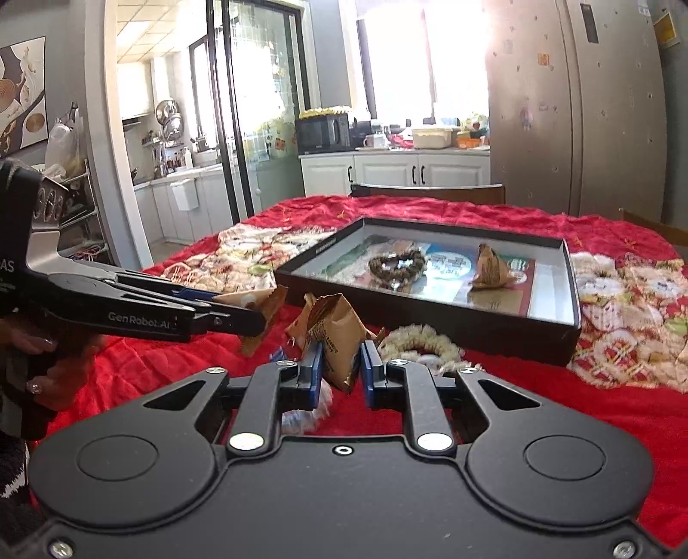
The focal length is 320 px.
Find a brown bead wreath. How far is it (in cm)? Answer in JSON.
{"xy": [404, 274], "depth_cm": 36.1}
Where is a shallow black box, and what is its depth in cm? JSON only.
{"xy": [543, 334], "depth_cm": 21.6}
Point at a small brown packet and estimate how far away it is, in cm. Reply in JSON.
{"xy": [493, 274], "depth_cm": 32.3}
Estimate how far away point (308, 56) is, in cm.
215.4
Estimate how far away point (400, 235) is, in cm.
49.0
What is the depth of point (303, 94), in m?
2.291
